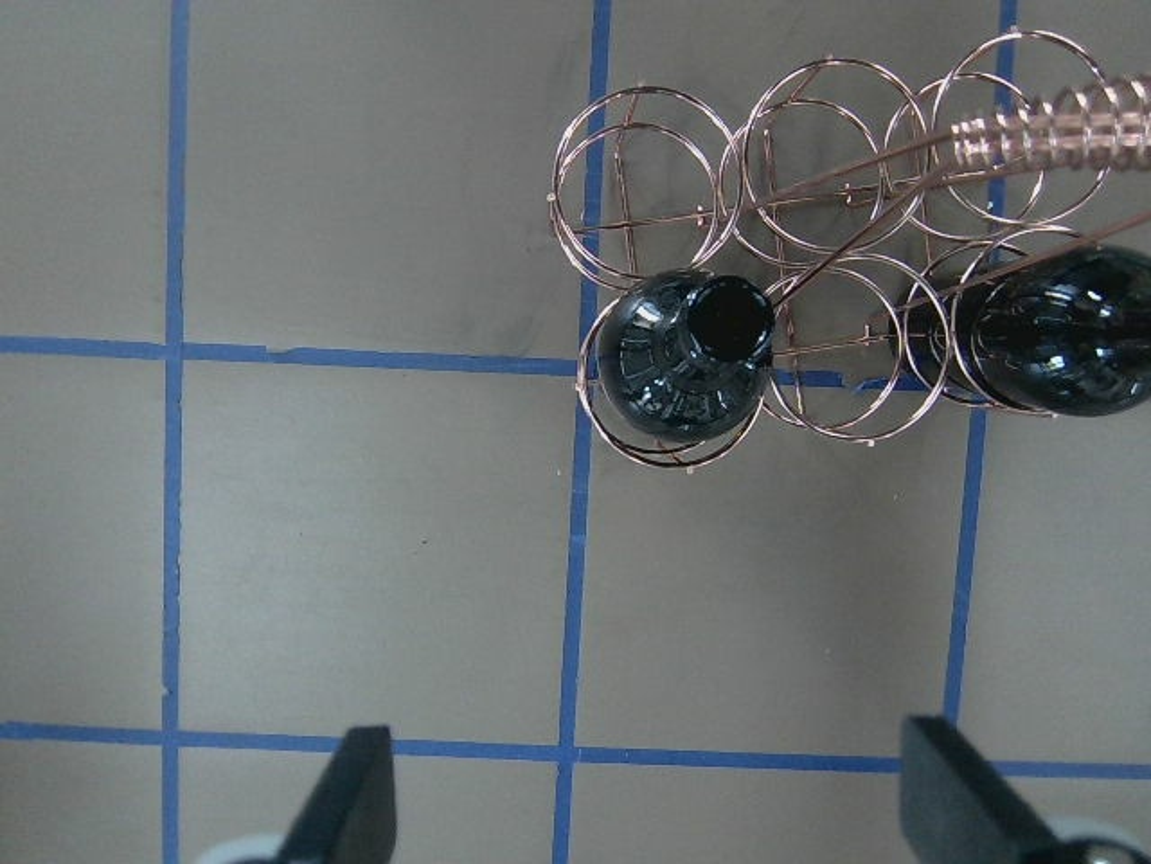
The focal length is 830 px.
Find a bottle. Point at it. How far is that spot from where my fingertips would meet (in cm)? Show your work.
Where the fingertips would meet: at (642, 739), depth ≈ 16.0 cm
Bottle: at (686, 342), depth ≈ 24.5 cm
Forward = object depth − fingertip depth = 24.5 − 16.0 = 8.5 cm
Right of the fingertips ≈ 1.9 cm
Down from the fingertips ≈ -8.5 cm
Total distance = √(forward² + right² + down²) = √(8.5² + 1.9² + (-8.5)²) = 12.2 cm
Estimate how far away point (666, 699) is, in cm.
51.2
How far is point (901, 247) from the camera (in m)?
0.488
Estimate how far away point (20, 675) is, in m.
0.506
